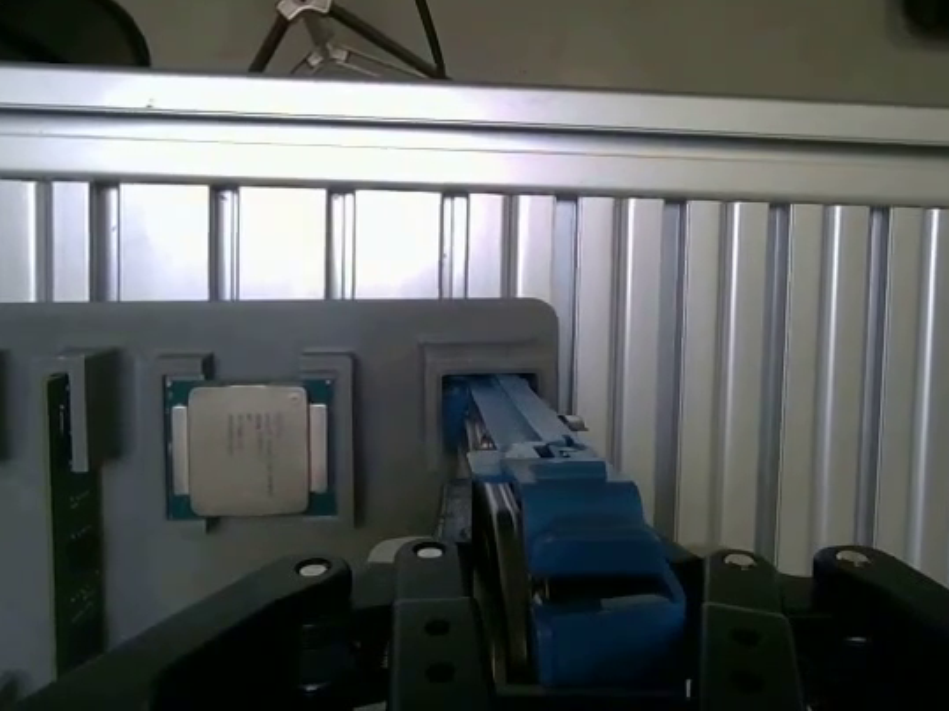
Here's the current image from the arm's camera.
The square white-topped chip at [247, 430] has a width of 3.8 cm.
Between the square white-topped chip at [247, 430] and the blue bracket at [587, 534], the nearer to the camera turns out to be the blue bracket.
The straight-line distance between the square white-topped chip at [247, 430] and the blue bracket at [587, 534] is 14.0 cm.
